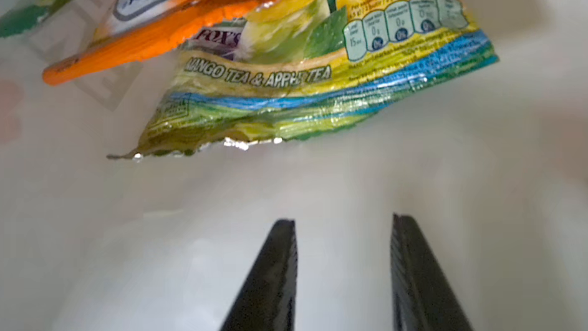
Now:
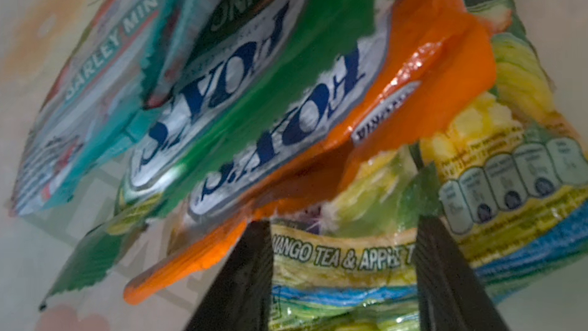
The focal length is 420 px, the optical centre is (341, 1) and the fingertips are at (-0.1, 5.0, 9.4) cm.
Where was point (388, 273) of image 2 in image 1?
[289, 88]
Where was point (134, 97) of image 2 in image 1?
out of view
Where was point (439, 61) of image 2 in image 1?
out of view
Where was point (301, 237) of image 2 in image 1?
[216, 60]
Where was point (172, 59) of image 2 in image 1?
out of view
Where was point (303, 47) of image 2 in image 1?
out of view
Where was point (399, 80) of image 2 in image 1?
out of view
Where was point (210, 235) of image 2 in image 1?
[133, 36]
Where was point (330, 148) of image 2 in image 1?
out of view
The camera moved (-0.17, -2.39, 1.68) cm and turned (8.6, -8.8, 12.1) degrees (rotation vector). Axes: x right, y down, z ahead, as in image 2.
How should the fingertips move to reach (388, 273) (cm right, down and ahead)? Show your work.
Same point in image 1: (289, 88)
Lens distortion: small, but non-square pixels can throw off triangulation
Depth by eye ≈ 12.3 cm
Right of the camera ≈ 1.4 cm
Down from the camera ≈ 7.4 cm
Offset = (right, down, depth) - fingertips = (1.4, 7.4, 12.3) - (-0.1, 5.0, 9.4) = (1.5, 2.4, 2.9) cm
If I closed now, would that point be between the fingertips? no
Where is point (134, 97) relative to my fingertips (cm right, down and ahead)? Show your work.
Same point in image 1: out of view, so can't triangulate
Depth by eye ≈ 10.1 cm
Right of the camera ≈ -4.9 cm
Down from the camera ≈ 2.1 cm
Offset = (right, down, depth) - fingertips = (-4.9, 2.1, 10.1) - (-0.1, 5.0, 9.4) = (-4.8, -2.9, 0.7) cm
If I closed now, would that point be between the fingertips? no
